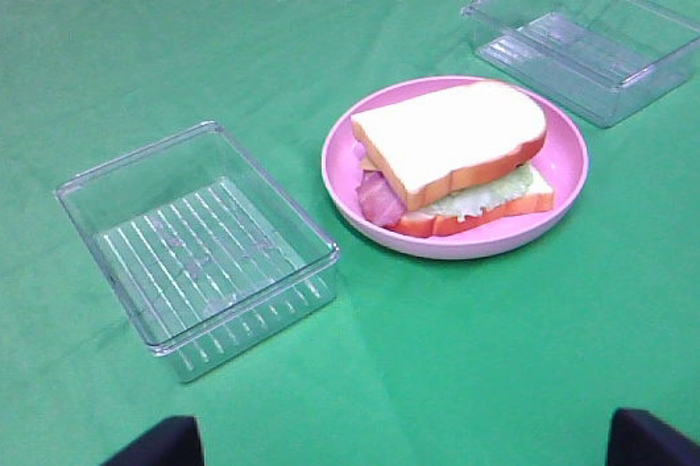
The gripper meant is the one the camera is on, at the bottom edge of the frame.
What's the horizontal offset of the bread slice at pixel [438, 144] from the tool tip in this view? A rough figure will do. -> right: 3 cm
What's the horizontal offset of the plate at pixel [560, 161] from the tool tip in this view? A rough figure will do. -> right: 13 cm
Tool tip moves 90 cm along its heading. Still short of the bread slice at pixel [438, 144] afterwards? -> no
